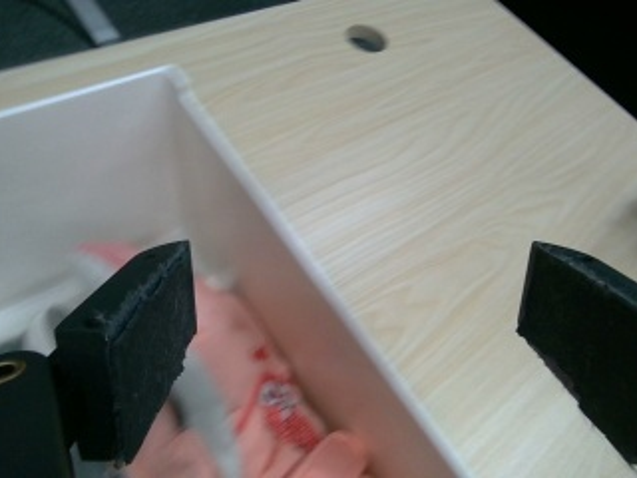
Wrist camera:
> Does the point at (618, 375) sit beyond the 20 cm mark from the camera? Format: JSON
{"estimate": false}
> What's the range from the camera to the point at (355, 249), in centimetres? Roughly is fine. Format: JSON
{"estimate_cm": 36}
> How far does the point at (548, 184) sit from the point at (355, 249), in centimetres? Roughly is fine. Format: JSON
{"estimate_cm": 24}
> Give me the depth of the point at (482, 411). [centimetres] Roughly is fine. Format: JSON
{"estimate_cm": 31}
